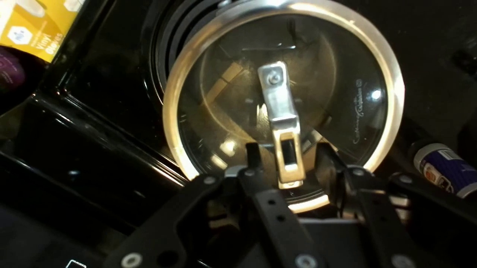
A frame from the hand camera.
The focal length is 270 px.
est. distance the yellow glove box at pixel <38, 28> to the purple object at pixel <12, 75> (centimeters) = 6.1
